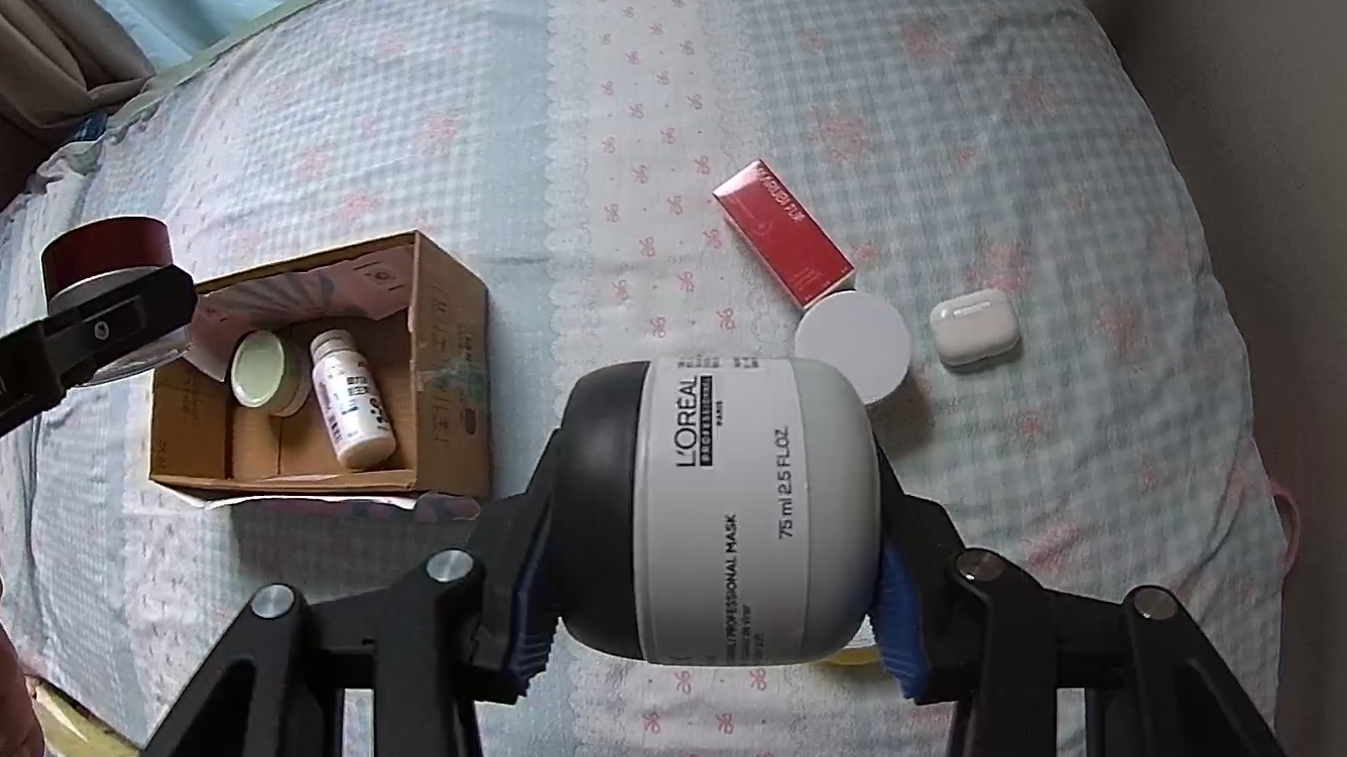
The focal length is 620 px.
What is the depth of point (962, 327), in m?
0.375
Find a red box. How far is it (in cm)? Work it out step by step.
Pixel: (755, 199)
Opposite edges: (760, 256), (809, 215)
Size in the image = sqrt((809 - 760)^2 + (256 - 215)^2) = 64 px
Real size ≈ 4.2 cm
Distance = focal length * real size / size in the image = 620 * 4.2 / 64 = 40.7 cm
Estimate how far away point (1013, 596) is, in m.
0.067
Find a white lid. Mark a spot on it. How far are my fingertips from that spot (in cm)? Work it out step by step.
Where the fingertips would meet: at (711, 460), depth ≈ 12.9 cm
White lid: at (850, 331), depth ≈ 35.3 cm
Forward = object depth - fingertip depth = 35.3 - 12.9 = 22.4 cm
Right of the fingertips ≈ 8.2 cm
Down from the fingertips ≈ -1.2 cm
Straight-line distance = sqrt(forward^2 + right^2 + down^2) = sqrt(22.4^2 + 8.2^2 + (-1.2)^2) = 23.9 cm
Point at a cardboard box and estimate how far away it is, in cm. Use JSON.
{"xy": [212, 449], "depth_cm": 42.3}
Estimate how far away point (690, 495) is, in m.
0.079
